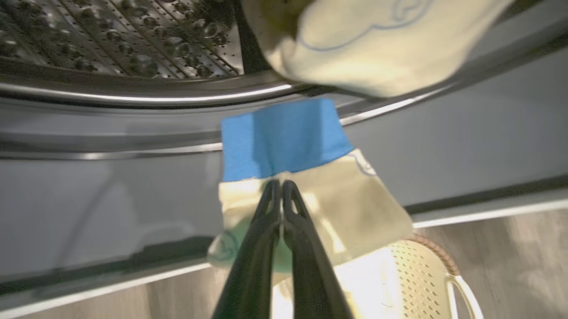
Query: Taking depth into account, what's the distance between the spot at pixel column 457, row 232 and the spot at pixel column 461, row 232? Report lengths in cm. Just the number.
Result: 0.7
Query: Distance of the spot at pixel column 500, row 296 from the lens? Report lengths in cm. Just the number.
Result: 37.8
Query: What is the depth value of the spot at pixel column 461, row 232? Report lengths in cm. Just the number.
Result: 41.0
Query: Would the spot at pixel column 471, row 257 be more than 80 centimeters from the camera in this shot? Answer yes or no.
Result: no
Query: Can you tell how far the spot at pixel column 185, row 294 is from the camera? Report lengths in cm. Just the number.
Result: 42.0
Query: What's the range from the camera to the spot at pixel column 476, row 287? Report lengths in cm. Just the number.
Result: 38.4
